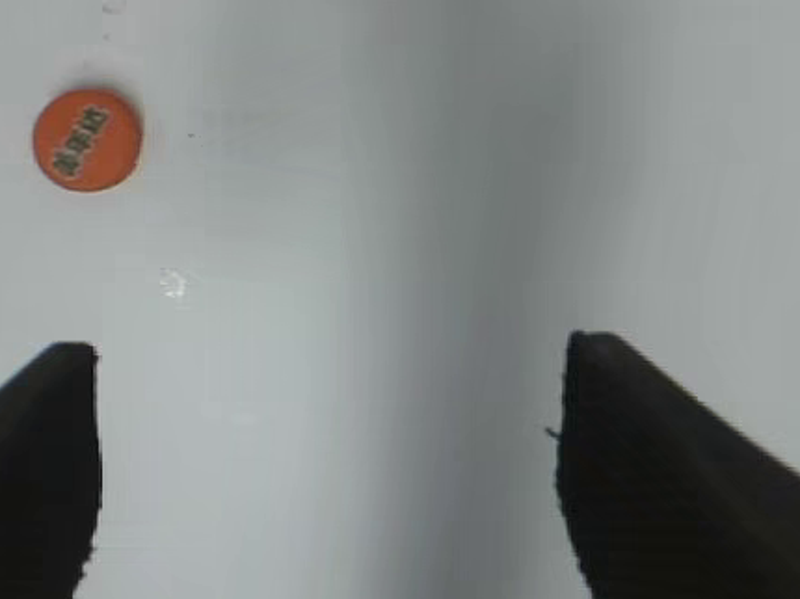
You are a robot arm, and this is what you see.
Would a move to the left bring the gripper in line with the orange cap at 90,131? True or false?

true

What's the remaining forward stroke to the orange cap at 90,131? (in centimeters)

about 14.0 centimeters

